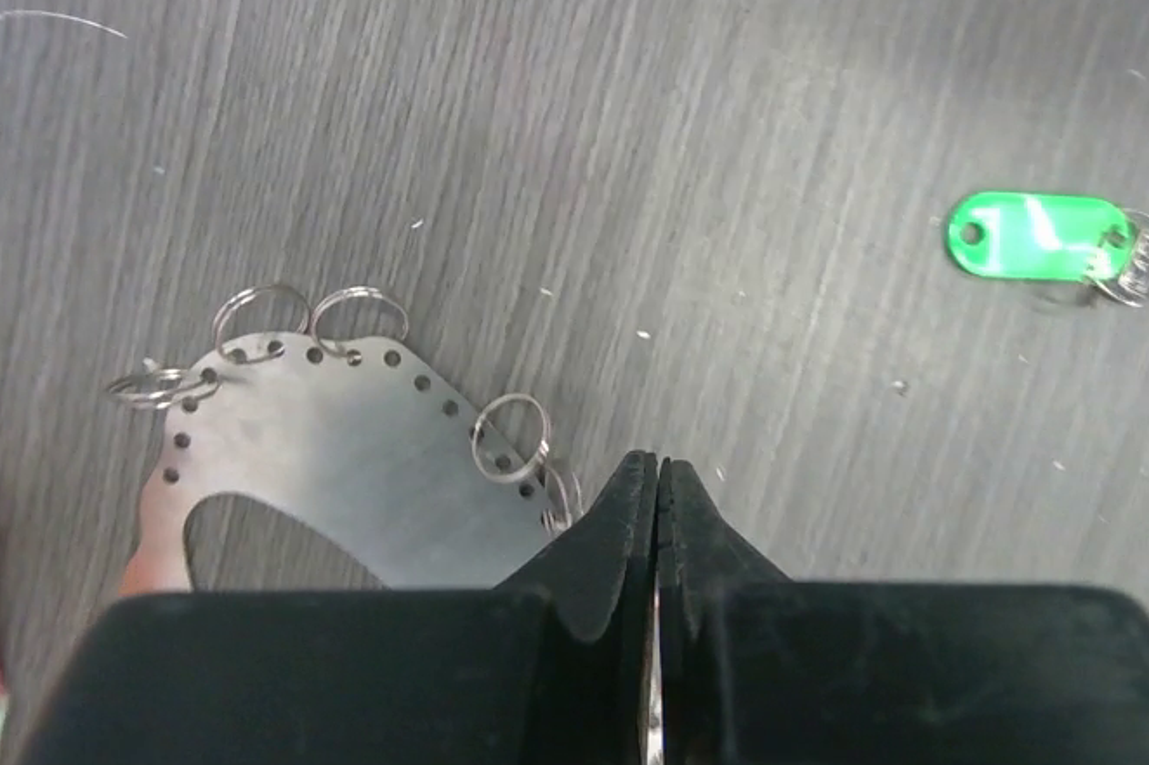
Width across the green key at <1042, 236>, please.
The true width of the green key at <1042, 236> is 22mm.

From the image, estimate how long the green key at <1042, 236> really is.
The longest visible dimension of the green key at <1042, 236> is 51mm.

